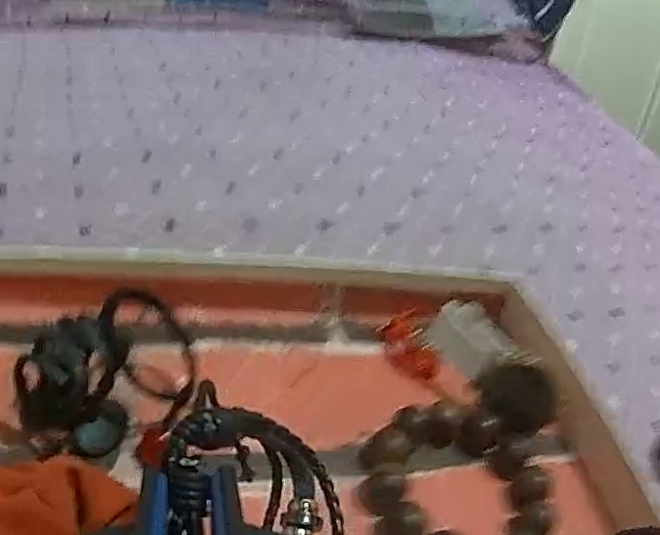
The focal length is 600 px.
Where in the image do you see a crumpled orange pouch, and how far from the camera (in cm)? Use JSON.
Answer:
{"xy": [27, 526], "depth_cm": 13.6}

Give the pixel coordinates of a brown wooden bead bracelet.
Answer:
(458,487)

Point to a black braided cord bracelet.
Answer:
(302, 487)

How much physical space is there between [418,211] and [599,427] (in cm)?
23.4

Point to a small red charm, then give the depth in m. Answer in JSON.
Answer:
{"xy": [409, 350], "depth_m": 0.327}

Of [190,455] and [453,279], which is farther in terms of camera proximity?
[453,279]

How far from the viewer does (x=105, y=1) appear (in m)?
0.754

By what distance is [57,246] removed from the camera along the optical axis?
327 mm

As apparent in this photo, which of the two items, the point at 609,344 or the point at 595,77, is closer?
the point at 609,344

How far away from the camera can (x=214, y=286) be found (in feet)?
1.007

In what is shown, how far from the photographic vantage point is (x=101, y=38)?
2.298 ft

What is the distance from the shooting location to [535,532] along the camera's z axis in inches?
9.14

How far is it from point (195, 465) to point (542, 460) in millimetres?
231

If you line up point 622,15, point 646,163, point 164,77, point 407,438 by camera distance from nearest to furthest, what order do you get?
point 407,438 → point 164,77 → point 646,163 → point 622,15

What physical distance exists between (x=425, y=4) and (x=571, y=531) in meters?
0.995

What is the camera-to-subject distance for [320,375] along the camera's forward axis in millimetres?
299

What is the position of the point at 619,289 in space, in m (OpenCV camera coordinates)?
(0.245, 0.012, 0.464)

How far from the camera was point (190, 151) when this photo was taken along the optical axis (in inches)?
18.45

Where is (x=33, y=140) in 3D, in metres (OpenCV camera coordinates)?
(-0.230, -0.107, 0.432)

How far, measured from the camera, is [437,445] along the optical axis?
27.9 cm

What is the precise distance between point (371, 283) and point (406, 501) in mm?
136
